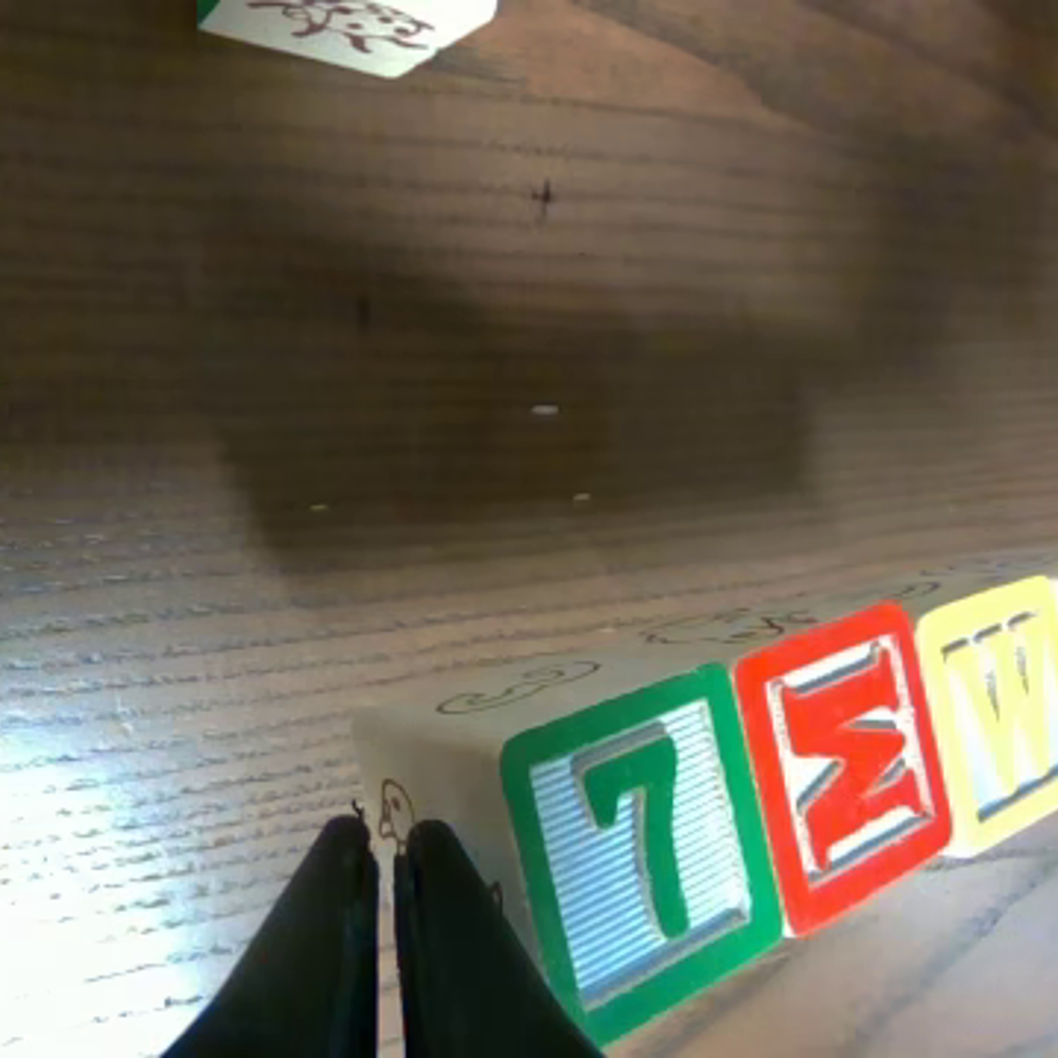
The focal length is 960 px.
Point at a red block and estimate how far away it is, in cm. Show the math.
Pixel: (833, 700)
Endpoints: (817, 626), (873, 891)
Size in pixels = √((873 - 817)² + (891 - 626)²) = 271 px
True size ≈ 2.9 cm
Distance = focal length × true size / size in pixels = 960 × 2.9 / 271 = 10.3 cm
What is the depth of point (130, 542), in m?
0.139
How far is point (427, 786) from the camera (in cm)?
9.7
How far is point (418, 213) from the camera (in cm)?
15.1
